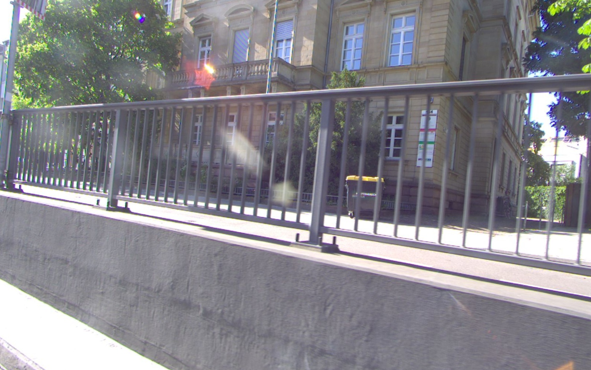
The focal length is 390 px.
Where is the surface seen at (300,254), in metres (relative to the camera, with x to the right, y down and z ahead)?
(0.09, 1.02, 5.82)

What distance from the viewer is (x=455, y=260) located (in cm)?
626

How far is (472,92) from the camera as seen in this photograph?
1973 millimetres

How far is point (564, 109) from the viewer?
1769 millimetres

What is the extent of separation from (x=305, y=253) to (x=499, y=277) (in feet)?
9.29

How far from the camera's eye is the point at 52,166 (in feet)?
15.8

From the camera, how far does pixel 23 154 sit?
5.21 meters

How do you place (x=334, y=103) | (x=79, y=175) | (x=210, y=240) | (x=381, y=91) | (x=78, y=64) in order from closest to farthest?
(x=381, y=91) < (x=334, y=103) < (x=79, y=175) < (x=210, y=240) < (x=78, y=64)

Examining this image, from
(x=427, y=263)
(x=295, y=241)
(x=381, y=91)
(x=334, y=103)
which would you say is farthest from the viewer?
(x=295, y=241)

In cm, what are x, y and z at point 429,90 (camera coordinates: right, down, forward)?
(74, -50, 209)

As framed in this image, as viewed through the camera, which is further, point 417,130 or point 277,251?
point 417,130

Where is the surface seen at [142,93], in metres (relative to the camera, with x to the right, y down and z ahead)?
(-7.93, -4.61, 21.20)

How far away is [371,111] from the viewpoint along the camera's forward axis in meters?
2.41

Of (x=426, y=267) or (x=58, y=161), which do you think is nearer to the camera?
(x=58, y=161)

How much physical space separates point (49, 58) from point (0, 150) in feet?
57.2

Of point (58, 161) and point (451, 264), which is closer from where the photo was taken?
point (58, 161)

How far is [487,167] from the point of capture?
19587mm

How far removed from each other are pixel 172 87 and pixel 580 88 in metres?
22.4

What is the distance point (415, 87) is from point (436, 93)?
13cm

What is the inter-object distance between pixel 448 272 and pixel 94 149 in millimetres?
4637

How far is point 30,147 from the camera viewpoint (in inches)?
198

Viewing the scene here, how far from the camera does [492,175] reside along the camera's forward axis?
21755 mm

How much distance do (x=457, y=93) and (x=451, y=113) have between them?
105mm
